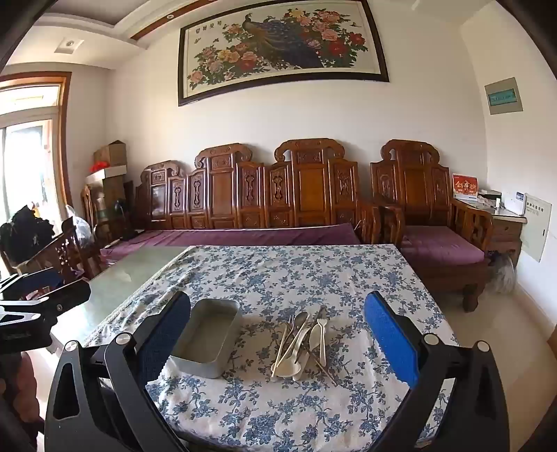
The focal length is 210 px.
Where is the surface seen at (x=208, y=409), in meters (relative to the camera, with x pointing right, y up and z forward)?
(-0.124, -0.313, 0.275)

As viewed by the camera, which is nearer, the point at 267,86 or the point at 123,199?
the point at 267,86

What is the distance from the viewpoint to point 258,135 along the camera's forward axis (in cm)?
155.9

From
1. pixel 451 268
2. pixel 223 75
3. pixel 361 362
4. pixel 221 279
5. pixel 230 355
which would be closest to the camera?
pixel 361 362

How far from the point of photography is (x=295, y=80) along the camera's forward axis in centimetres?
134.0

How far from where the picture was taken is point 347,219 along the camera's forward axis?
4.899 ft

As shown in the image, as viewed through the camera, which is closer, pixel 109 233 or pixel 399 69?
pixel 399 69

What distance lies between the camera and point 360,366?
345mm

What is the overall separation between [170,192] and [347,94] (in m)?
1.732

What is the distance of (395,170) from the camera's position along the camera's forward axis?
4.481 feet

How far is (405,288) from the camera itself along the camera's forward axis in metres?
0.561

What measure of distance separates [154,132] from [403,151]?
2.248 meters

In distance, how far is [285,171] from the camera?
155.3cm

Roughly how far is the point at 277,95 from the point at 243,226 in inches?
42.60

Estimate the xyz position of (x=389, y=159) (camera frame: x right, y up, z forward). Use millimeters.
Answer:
(831, 559, 1371)

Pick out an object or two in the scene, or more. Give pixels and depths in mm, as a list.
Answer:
- blue flower cloth (306, 278): 694 mm

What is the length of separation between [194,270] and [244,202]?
3.070 feet

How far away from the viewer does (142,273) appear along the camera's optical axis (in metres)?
0.784
